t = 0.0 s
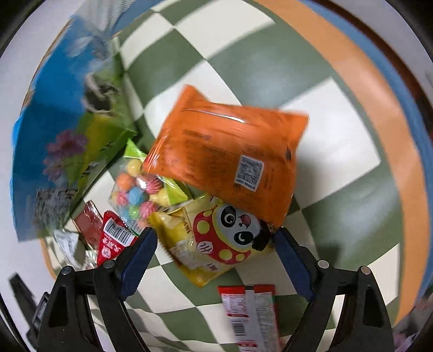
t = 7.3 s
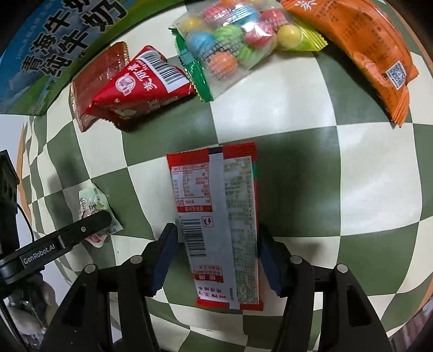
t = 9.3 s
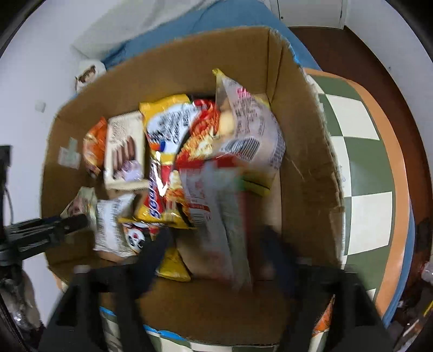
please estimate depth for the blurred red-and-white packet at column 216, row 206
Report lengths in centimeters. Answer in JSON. {"value_cm": 13.4}
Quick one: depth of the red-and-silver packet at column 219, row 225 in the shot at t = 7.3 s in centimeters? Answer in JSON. {"value_cm": 10.3}
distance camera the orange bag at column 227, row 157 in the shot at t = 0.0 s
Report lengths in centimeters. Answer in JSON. {"value_cm": 9.5}
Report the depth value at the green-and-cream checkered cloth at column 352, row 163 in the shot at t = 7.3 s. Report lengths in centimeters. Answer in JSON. {"value_cm": 7.6}
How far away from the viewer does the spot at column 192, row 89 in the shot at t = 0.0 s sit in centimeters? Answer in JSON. {"value_cm": 10.8}
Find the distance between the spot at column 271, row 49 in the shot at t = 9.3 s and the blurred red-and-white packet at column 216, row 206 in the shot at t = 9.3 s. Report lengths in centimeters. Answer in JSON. {"value_cm": 15.6}
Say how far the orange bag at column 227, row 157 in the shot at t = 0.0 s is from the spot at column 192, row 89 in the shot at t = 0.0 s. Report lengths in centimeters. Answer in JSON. {"value_cm": 6.0}
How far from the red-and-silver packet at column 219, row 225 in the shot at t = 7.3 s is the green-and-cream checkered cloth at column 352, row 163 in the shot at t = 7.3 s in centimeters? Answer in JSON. {"value_cm": 9.3}
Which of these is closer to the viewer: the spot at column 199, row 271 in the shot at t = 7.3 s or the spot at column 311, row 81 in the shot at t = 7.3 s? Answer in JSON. {"value": "spot at column 311, row 81 in the shot at t = 7.3 s"}
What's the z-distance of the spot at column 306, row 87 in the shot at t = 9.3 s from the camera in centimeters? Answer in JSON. {"value_cm": 8.6}
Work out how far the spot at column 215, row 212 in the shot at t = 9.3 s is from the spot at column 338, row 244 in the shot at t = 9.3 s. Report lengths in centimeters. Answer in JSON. {"value_cm": 9.6}
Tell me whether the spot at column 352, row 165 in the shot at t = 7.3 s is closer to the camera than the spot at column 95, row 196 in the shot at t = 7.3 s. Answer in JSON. {"value": true}
